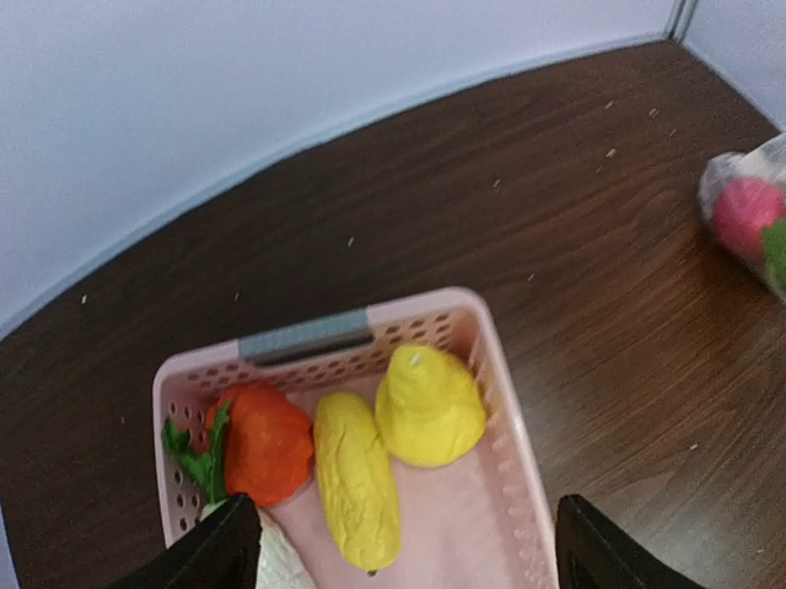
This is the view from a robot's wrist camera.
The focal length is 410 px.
To reach the yellow pear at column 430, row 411, the leafy green vegetable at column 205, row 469 would have to move horizontally in the image, toward the right.
Looking at the pink basket at column 475, row 518, you'd find the gripper off to the left in this shot.
